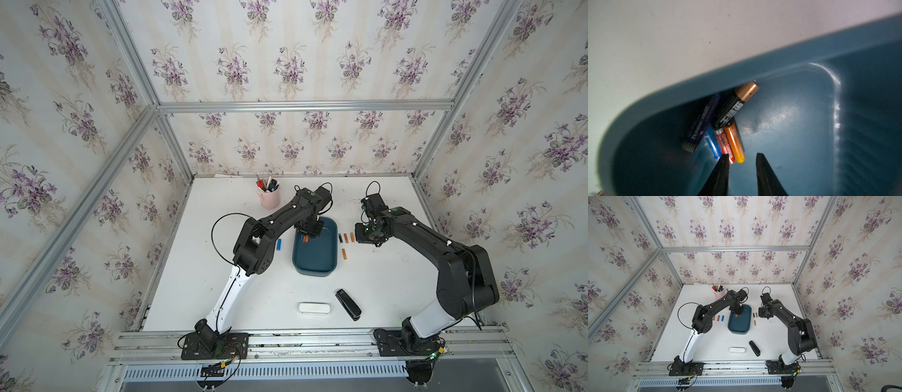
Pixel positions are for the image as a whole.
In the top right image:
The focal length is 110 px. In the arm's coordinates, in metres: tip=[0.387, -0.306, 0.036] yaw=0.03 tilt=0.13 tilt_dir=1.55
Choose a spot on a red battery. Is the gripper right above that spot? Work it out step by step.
Red battery: pixel (724, 144)
Going straight down, the gripper lands at: (743, 140)
Error right in the image ≈ -0.019 m
Error up in the image ≈ -0.002 m
Image right, in the arm's axes = (cos(yaw), sin(yaw)) = (cos(0.03), sin(0.03)) = (1.000, 0.030)
Image up, in the arm's axes = (-sin(yaw), cos(yaw)) = (-0.030, 1.000)
Move = error right × image right + error up × image up = -0.019 × (1.000, 0.030) + (-0.002) × (-0.030, 1.000) = (-0.019, -0.003) m
New position = tip + move = (0.387, -0.306) + (-0.019, -0.003) = (0.368, -0.309) m
Distance to move = √((-0.019)² + (-0.003)²) = 0.019 m
Lined up (within 0.02 m)? 0.019 < 0.02, so yes
